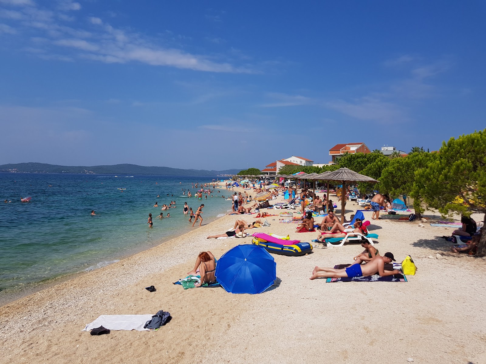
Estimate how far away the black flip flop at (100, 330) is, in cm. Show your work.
Opposite edges: (90, 333), (110, 330)
Real size ≈ 35.6 cm
Size in pixels = √((110 - 90)² + (333 - 330)²) = 20 px
Focal length ≈ 270 px
Distance = focal length × real size / size in pixels = 270 × 35.6 / 20 = 480.6 cm
